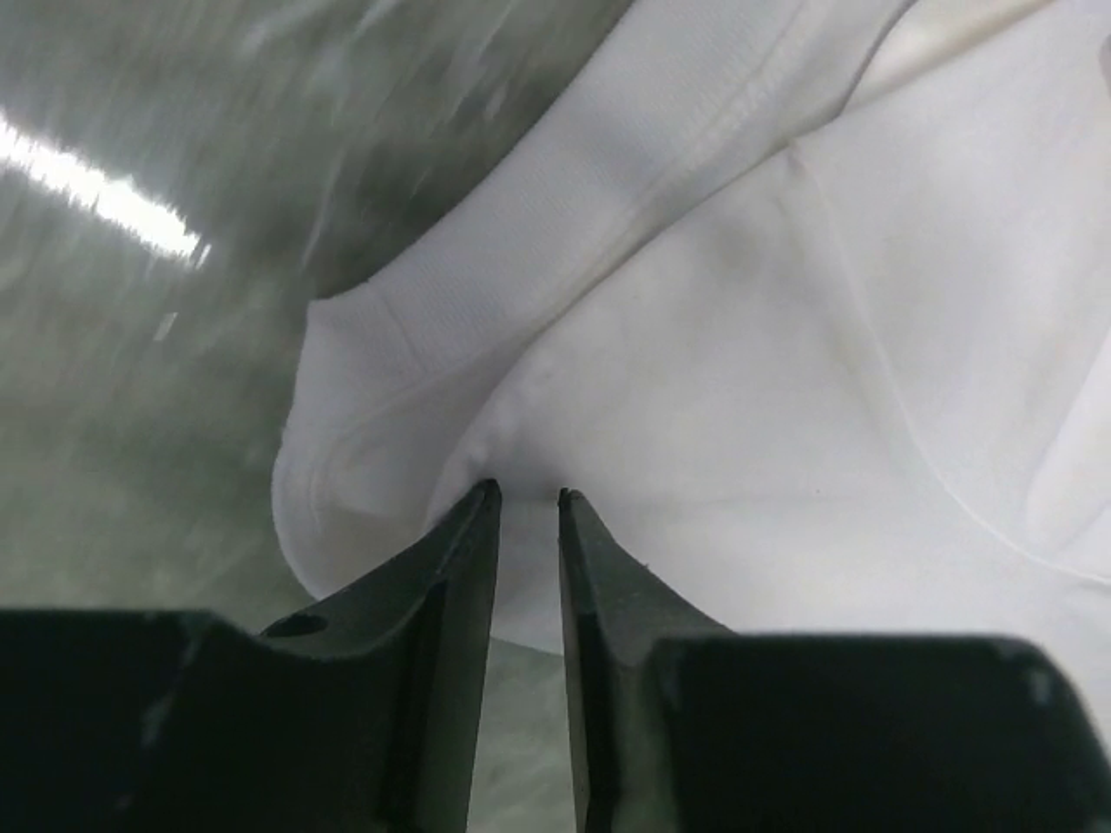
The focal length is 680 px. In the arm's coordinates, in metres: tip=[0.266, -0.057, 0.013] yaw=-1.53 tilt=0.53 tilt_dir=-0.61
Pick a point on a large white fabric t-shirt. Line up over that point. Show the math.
Large white fabric t-shirt: pixel (827, 403)
Spot straight below the gripper: (517, 486)
Offset right in the image ≈ 0.075 m
Offset up in the image ≈ 0.015 m
Image right, in the arm's axes = (cos(yaw), sin(yaw)) = (cos(-1.53), sin(-1.53)) = (0.041, -0.999)
Image up, in the arm's axes = (-sin(yaw), cos(yaw)) = (0.999, 0.041)
Move = offset right · image right + offset up · image up = 0.075 · (0.041, -0.999) + 0.015 · (0.999, 0.041) = (0.018, -0.074) m
Goal = tip + move = (0.266, -0.057) + (0.018, -0.074) = (0.284, -0.131) m
Distance to move = √(0.018² + (-0.074)²) = 0.076 m
Already lined up (within 0.02 m)? 0.076 ≥ 0.02, so no
